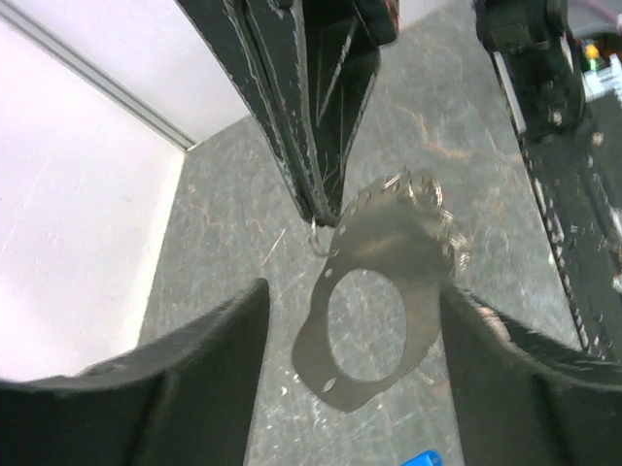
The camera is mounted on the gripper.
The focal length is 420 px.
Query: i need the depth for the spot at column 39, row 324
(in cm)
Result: 71.3 centimetres.
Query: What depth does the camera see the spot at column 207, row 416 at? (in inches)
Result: 3.5 inches.
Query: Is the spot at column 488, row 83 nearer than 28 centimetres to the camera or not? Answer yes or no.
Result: No.
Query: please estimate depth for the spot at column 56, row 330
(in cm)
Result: 72.9 centimetres.
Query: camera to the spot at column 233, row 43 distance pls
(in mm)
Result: 141 millimetres.
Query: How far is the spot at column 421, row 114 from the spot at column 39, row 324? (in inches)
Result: 26.9 inches.
